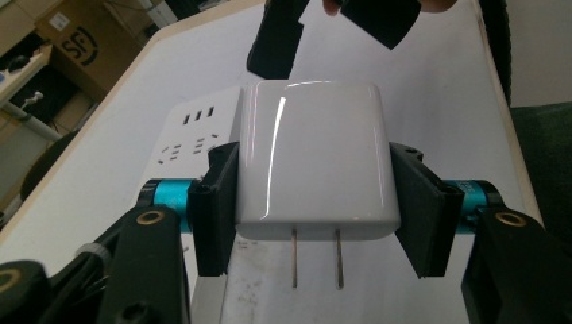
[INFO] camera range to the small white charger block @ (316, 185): 0.090 m
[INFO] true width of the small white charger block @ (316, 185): 0.049 m
